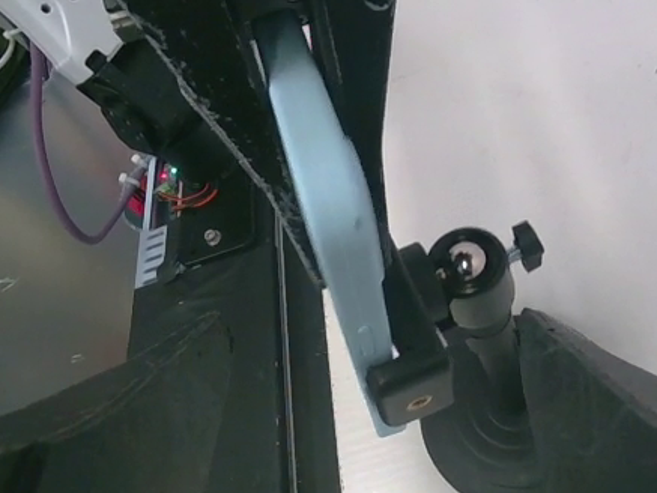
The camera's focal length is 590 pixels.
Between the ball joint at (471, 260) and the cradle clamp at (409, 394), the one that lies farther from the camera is the ball joint.
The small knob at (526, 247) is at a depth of two hundred two millimetres.
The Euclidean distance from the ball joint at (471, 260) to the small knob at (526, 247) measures twenty-four millimetres.
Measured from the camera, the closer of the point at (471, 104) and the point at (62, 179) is the point at (471, 104).
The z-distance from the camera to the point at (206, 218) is four hundred ninety-nine millimetres.
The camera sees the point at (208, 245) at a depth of four hundred eighty-three millimetres.
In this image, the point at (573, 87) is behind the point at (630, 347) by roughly one hundred four millimetres.
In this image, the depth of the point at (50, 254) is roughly five hundred seventy-four millimetres.
